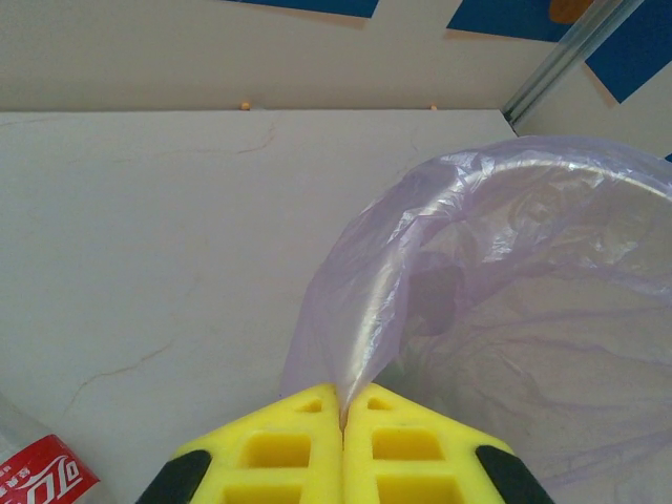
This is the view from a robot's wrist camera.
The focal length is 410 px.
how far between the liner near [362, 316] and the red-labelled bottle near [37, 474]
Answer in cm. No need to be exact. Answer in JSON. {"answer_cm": 26}
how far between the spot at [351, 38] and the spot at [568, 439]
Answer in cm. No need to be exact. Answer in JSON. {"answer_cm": 49}
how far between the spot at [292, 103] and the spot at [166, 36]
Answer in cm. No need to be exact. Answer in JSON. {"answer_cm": 19}
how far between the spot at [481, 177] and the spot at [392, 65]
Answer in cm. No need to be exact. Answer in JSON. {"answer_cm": 52}
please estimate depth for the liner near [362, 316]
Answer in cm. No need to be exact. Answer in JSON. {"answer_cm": 10}
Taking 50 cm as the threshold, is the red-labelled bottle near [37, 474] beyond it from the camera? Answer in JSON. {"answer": false}
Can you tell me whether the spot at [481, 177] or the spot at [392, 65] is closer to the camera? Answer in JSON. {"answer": "spot at [481, 177]"}
